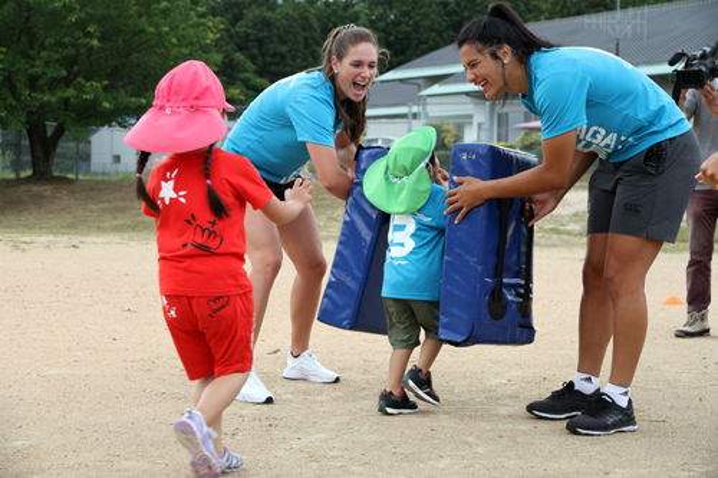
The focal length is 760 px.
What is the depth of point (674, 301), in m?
7.418
